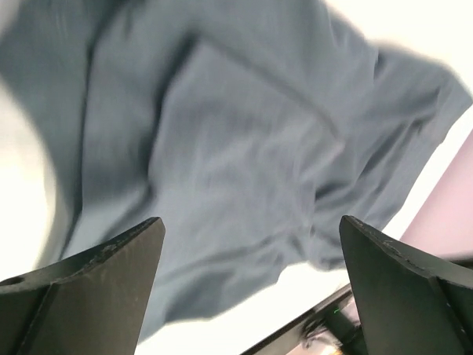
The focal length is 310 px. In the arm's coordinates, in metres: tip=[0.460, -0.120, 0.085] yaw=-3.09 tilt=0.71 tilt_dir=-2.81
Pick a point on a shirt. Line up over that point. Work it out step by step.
Shirt: at (234, 137)
Spot straight below the gripper: (186, 162)
Gap right in the image ≈ 0.037 m
Gap up in the image ≈ 0.002 m
Image right, in the arm's axes = (cos(yaw), sin(yaw)) = (cos(-3.09), sin(-3.09)) = (-0.999, -0.052)
Image up, in the arm's axes = (-sin(yaw), cos(yaw)) = (0.052, -0.999)
Move = gap right * image right + gap up * image up = 0.037 * (-0.999, -0.052) + 0.002 * (0.052, -0.999) = (-0.037, -0.004) m
Target = tip + move = (0.460, -0.120) + (-0.037, -0.004) = (0.423, -0.124) m
Length of the move = sqrt((-0.037)^2 + (-0.004)^2) = 0.037 m
Already lined up (within 0.02 m)? 0.037 >= 0.02, so no
